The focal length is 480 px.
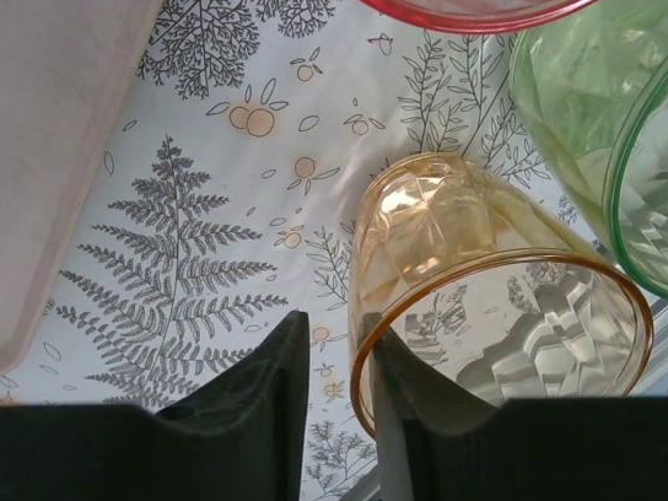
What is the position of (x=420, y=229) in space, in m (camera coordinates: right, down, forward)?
(0.025, -0.006, 0.141)

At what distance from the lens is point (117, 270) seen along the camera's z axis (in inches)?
8.25

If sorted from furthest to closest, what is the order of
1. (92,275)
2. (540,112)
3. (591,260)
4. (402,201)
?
(92,275) > (402,201) > (540,112) > (591,260)

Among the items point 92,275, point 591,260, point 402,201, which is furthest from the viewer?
point 92,275

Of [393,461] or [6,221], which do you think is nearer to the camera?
[393,461]

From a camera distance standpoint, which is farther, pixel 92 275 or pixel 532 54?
pixel 92 275

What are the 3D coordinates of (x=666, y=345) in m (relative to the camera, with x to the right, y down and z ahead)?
(0.184, 0.053, 0.263)

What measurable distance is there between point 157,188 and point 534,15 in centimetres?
15.1

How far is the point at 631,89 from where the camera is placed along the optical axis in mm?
97

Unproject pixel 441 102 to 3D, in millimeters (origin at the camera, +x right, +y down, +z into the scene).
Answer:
(40, -55, 180)

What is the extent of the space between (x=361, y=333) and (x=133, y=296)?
133 millimetres

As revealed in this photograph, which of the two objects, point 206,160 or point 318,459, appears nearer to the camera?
point 206,160

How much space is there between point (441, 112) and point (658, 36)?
9.1 centimetres

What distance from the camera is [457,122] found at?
18.5cm

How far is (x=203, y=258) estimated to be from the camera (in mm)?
210

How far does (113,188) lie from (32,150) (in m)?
0.03

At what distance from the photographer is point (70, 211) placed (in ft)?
0.63

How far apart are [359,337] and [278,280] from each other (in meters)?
0.10

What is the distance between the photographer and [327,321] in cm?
23.4

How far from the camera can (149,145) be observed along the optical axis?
0.18 m

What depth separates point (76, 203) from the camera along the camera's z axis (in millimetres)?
190

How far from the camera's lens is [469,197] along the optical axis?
0.478 ft

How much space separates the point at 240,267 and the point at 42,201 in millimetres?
82
